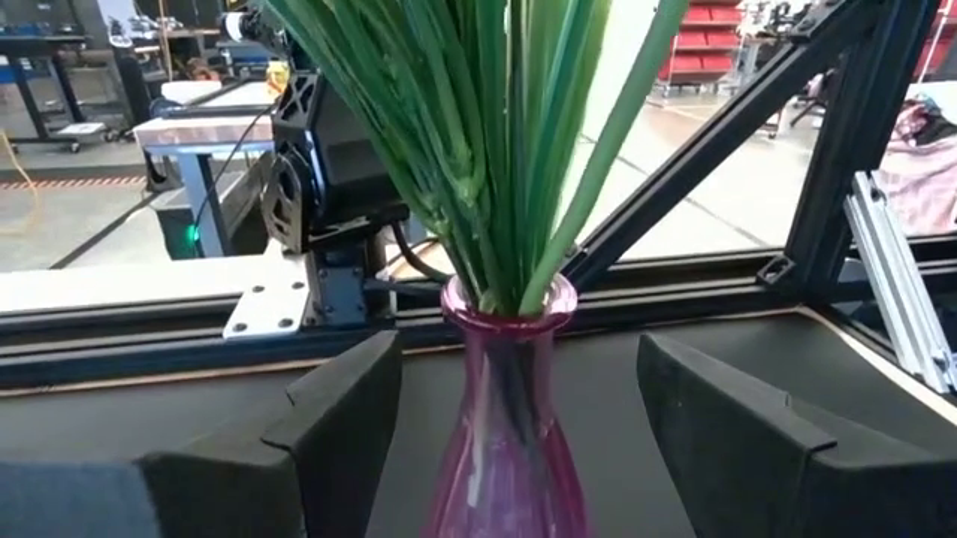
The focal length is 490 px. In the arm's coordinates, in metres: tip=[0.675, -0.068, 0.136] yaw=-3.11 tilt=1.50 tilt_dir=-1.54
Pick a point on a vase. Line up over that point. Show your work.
Vase: at (533, 477)
Going straight down, the gripper lands at: (526, 444)
Error right in the image ≈ 0.002 m
Error up in the image ≈ 0.002 m
Image right, in the arm's axes = (cos(yaw), sin(yaw)) = (cos(-3.11), sin(-3.11)) = (-1.000, -0.032)
Image up, in the arm's axes = (-sin(yaw), cos(yaw)) = (0.032, -1.000)
Move = error right × image right + error up × image up = 0.002 × (-1.000, -0.032) + 0.002 × (0.032, -1.000) = (-0.002, -0.002) m
New position = tip + move = (0.675, -0.068) + (-0.002, -0.002) = (0.673, -0.070) m
Distance to move = √((-0.002)² + (-0.002)²) = 0.003 m
Already lined up (within 0.02 m)? 0.003 < 0.02, so yes
